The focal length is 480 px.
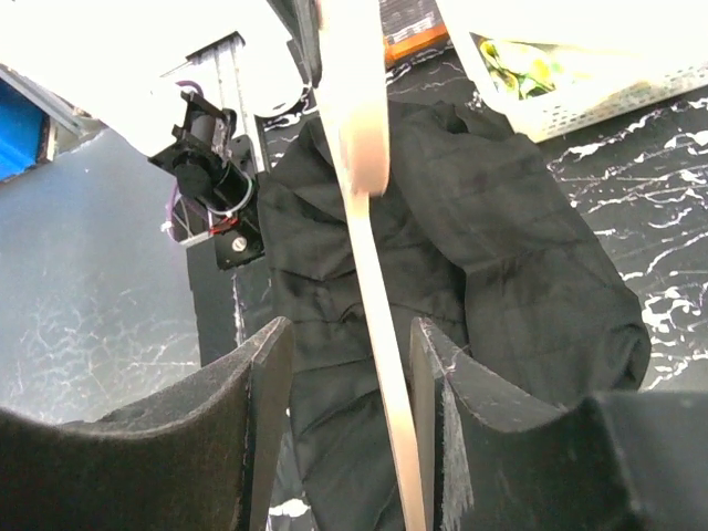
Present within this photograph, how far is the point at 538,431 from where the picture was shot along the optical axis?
0.135 ft

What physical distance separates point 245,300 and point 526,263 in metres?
0.324

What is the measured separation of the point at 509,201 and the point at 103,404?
507 millimetres

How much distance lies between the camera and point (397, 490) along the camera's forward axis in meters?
0.393

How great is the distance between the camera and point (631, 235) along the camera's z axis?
444 millimetres

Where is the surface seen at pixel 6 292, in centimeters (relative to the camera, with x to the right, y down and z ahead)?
(-50.6, 4.0, 71.4)

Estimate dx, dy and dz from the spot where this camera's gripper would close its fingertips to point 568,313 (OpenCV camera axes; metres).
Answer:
(0.172, 0.019, 0.224)

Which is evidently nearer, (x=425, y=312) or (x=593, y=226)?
(x=425, y=312)

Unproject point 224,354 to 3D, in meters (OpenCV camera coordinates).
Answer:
(-0.144, 0.099, 0.539)

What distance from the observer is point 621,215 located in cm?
45.4

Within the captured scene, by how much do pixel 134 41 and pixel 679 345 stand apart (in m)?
0.817

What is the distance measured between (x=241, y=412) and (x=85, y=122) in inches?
34.76

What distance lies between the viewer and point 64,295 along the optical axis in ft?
2.193

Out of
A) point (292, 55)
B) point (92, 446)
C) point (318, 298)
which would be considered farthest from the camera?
point (292, 55)

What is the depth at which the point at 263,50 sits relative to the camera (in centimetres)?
71.9

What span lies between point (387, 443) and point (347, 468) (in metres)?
0.042

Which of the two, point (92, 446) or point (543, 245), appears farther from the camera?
point (543, 245)

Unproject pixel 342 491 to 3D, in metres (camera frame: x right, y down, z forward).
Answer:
(-0.010, 0.195, 0.410)

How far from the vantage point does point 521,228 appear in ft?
1.354

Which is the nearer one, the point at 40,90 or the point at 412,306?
the point at 412,306

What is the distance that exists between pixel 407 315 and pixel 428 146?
15.2cm

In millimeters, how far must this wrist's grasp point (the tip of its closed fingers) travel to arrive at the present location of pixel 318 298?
366

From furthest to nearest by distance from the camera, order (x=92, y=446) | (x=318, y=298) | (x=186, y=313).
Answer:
1. (x=186, y=313)
2. (x=318, y=298)
3. (x=92, y=446)

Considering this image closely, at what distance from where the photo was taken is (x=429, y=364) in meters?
0.101

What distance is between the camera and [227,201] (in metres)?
0.591

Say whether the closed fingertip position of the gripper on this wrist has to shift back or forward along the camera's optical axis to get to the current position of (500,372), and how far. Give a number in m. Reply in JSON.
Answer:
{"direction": "forward", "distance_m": 0.212}

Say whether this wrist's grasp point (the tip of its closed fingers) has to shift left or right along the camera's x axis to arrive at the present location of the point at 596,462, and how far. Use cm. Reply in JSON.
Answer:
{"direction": "right", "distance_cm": 1.9}
